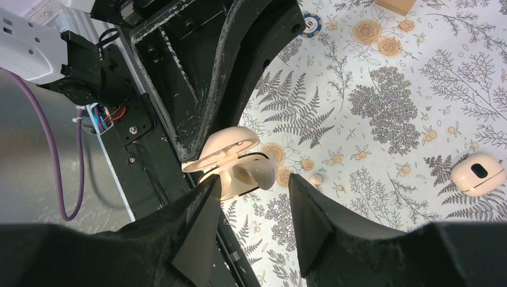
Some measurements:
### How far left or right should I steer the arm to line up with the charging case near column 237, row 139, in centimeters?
1.0 centimeters left.

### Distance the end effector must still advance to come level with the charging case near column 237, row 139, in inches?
0.7 inches.

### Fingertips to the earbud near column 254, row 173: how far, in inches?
0.3 inches.

